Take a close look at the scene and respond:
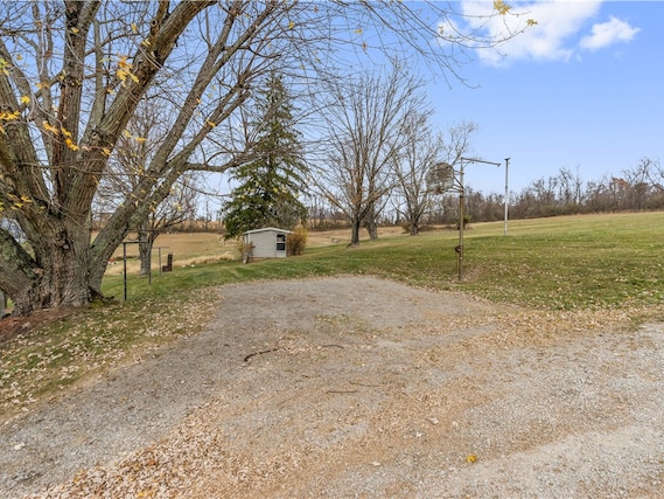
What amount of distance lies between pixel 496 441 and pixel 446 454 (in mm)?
399

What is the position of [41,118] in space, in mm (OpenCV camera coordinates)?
(-2826, -1273, 3549)

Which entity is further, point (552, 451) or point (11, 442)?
point (11, 442)

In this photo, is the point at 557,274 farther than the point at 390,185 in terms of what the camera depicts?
No

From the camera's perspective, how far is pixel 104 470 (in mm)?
2374

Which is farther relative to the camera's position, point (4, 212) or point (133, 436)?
point (4, 212)

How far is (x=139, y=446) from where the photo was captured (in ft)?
8.52

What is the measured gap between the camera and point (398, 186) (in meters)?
22.7

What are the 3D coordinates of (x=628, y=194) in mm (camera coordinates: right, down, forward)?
(37940, -7021, 45242)

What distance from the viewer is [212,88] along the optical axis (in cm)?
564

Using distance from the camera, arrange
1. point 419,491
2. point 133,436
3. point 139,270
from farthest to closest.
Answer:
1. point 139,270
2. point 133,436
3. point 419,491

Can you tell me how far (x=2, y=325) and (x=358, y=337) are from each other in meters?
4.96

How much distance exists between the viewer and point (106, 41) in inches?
173

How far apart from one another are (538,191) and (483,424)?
5959 cm

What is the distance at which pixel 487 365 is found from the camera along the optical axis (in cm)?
380

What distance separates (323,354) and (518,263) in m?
8.15

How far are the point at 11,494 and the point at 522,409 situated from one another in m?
3.53

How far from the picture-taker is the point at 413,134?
2091 cm

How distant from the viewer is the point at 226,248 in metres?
26.2

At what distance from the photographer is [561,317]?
18.4ft

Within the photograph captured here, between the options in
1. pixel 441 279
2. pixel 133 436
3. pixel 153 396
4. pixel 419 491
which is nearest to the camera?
pixel 419 491

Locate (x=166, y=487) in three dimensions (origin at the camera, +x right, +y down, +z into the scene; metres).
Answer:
(-0.99, 1.43, 2.18)

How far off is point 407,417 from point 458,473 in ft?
2.22
